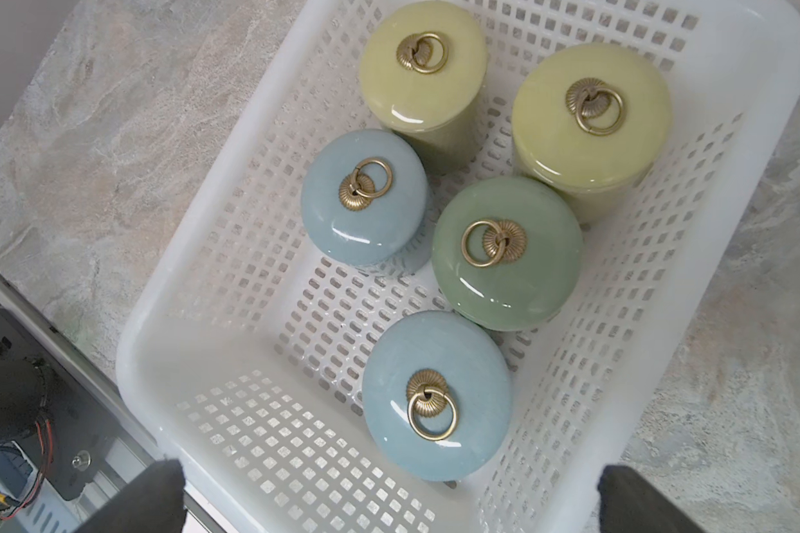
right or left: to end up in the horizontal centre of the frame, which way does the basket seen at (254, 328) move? Right
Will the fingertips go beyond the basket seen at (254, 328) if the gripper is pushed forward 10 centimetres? No
